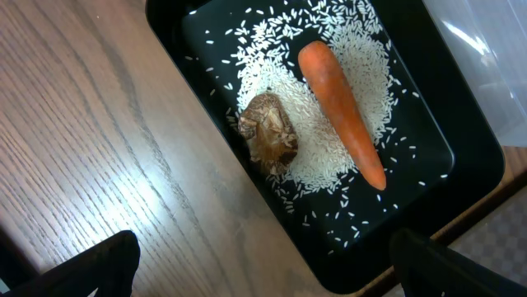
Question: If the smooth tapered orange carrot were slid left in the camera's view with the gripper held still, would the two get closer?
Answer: yes

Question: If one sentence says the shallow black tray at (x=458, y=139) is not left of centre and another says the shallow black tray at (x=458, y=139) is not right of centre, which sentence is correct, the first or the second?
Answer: the first

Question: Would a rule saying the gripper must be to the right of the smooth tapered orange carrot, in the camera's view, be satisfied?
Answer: no

